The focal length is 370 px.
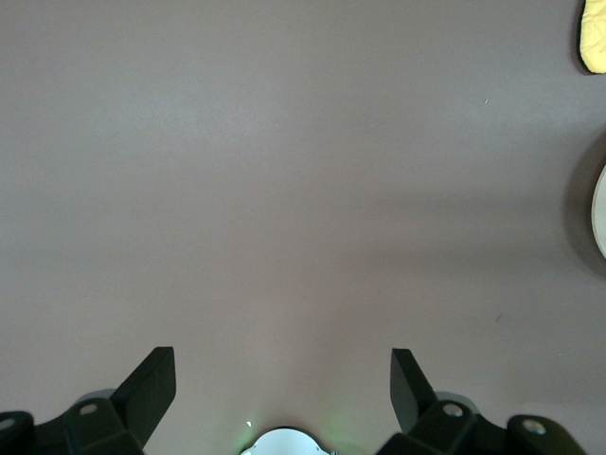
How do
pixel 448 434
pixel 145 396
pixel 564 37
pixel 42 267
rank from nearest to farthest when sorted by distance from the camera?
1. pixel 448 434
2. pixel 145 396
3. pixel 564 37
4. pixel 42 267

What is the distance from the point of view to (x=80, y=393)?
72.1 centimetres

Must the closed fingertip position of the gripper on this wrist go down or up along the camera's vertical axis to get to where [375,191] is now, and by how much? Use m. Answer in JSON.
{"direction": "up", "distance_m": 0.129}

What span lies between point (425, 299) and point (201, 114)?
1.638 feet

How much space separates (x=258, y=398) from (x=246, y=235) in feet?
1.06

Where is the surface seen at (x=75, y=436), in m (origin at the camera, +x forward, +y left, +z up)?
(0.093, 0.059, -0.053)

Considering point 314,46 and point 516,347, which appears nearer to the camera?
point 314,46

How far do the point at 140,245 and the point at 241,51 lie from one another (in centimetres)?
37.3

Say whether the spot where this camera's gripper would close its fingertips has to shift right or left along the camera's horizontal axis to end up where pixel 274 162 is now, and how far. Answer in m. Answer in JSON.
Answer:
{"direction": "left", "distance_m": 0.042}

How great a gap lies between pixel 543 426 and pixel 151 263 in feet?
2.15

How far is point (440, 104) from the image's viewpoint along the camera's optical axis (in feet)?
1.92

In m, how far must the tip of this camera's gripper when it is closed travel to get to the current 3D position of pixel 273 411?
0.62

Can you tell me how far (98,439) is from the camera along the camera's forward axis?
0.09 m

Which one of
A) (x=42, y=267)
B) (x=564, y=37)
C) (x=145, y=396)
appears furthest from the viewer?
(x=42, y=267)

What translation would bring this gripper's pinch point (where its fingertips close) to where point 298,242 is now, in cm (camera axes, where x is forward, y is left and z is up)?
(47.5, 0.2, 4.4)

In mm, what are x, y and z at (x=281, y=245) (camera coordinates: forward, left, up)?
(641, 42, -25)

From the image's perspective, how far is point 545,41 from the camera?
0.56 m

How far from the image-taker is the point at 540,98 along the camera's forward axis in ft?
1.90

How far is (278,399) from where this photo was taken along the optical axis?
0.71m

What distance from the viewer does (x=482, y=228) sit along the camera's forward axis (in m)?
0.62

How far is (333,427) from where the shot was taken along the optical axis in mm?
715

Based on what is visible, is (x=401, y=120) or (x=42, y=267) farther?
(x=42, y=267)

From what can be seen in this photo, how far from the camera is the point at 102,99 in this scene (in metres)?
0.60

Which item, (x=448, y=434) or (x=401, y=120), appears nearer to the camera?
(x=448, y=434)

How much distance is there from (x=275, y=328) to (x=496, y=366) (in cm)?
41.8

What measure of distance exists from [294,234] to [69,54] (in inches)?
18.42

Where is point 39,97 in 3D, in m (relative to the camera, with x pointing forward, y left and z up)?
(0.603, 0.442, 0.223)
